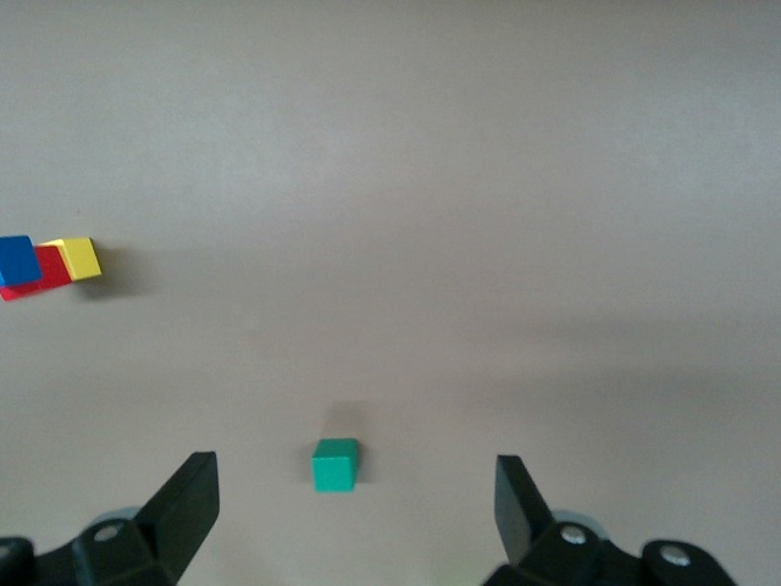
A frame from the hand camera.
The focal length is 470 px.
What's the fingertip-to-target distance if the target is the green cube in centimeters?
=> about 45.0 centimeters
